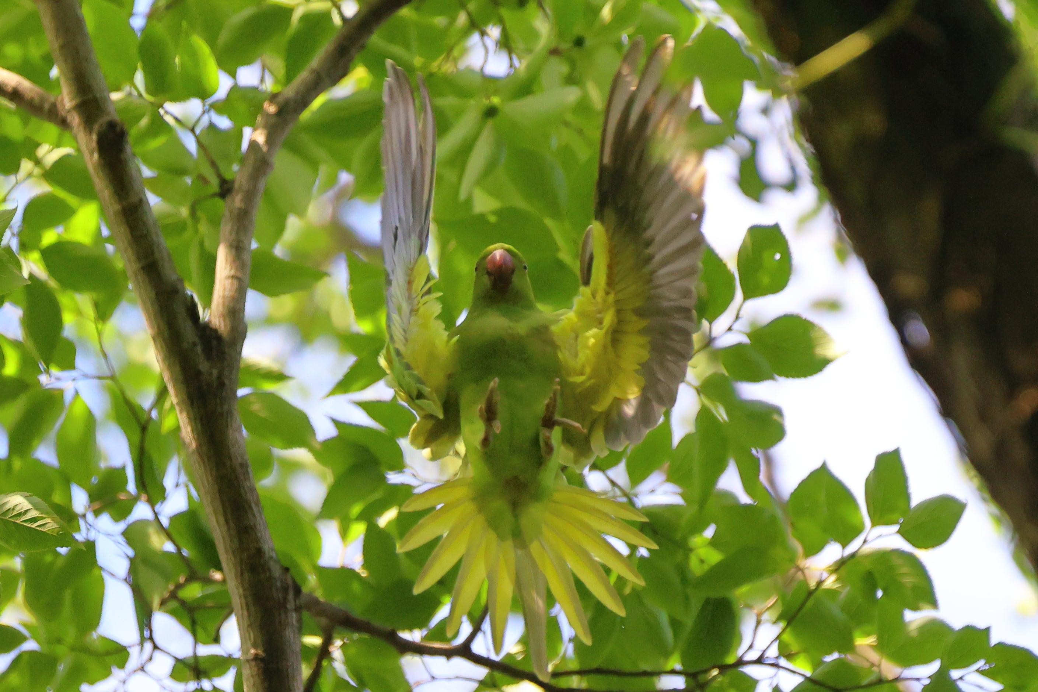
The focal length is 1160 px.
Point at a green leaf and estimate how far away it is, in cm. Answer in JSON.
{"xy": [701, 458], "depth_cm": 46.2}
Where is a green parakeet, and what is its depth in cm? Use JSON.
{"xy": [543, 359], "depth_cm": 48.0}
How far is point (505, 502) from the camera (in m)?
0.479
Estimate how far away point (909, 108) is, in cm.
30.1
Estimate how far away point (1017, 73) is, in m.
0.299
